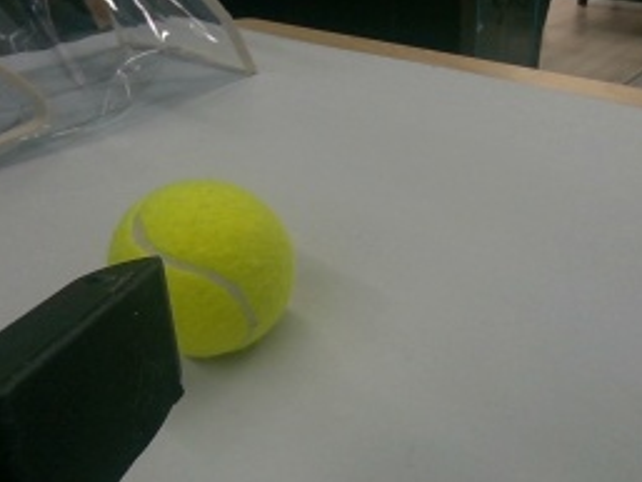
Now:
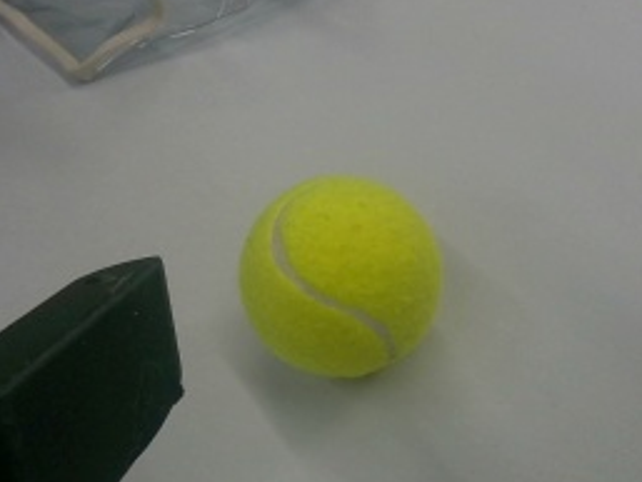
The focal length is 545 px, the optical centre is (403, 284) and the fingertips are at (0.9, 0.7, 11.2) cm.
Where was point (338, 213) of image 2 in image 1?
[189, 196]
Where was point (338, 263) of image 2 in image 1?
[189, 232]
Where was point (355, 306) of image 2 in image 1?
[207, 267]
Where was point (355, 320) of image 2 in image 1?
[209, 281]
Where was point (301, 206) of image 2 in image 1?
[157, 196]
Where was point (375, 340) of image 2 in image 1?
[230, 301]
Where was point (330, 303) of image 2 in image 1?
[185, 267]
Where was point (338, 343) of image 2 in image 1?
[196, 304]
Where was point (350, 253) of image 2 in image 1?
[200, 224]
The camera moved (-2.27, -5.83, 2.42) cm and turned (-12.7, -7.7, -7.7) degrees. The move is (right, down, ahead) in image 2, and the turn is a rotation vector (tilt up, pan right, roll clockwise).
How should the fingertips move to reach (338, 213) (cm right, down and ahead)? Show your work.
In image 1: (189, 196)
Lens distortion: small
With the camera's turn undone = (189, 196) rotated by (12.7, 7.7, 7.7) degrees = (281, 48)
Shift in y = 48 - 213 = -165 px
Pixels from centre = 48 - 284 = -236 px
Depth = (focal length × move down - pixels from centre × move ahead) / shift = (545 × (-5.83) - (-236) × 2.42) / (-165) = (-3177.35 - (-571.12)) / (-165) = -2606.23 / (-165) = 15.8 cm
Right of the camera = (x - centre x) × depth / focal length = (338 - 403) × 15.8 / 545 = -1.9 cm
Down from the camera = (y - centre y) × depth / focal length = (213 - 284) × 15.8 / 545 = -2.1 cm
Offset = (right, down, depth) - fingertips = (-1.9, -2.1, 15.8) - (0.9, 0.7, 11.2) = (-2.8, -2.8, 4.6) cm
If I closed now, would that point be between the fingertips? no
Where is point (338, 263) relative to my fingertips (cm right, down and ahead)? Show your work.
In image 1: (189, 232)
Lens distortion: small
With the camera's turn undone = (189, 232) rotated by (12.7, 7.7, 7.7) degrees = (278, 86)
Shift in y = 86 - 263 = -177 px
Pixels from centre = 86 - 284 = -198 px
Depth = (focal length × move down - pixels from centre × move ahead) / shift = (545 × (-5.83) - (-198) × 2.42) / (-177) = (-3177.35 - (-479.16)) / (-177) = -2698.19 / (-177) = 15.2 cm
Right of the camera = (x - centre x) × depth / focal length = (338 - 403) × 15.2 / 545 = -1.8 cm
Down from the camera = (y - centre y) × depth / focal length = (263 - 284) × 15.2 / 545 = -0.6 cm
Offset = (right, down, depth) - fingertips = (-1.8, -0.6, 15.2) - (0.9, 0.7, 11.2) = (-2.7, -1.3, 4.0) cm
If I closed now, would that point be between the fingertips? no
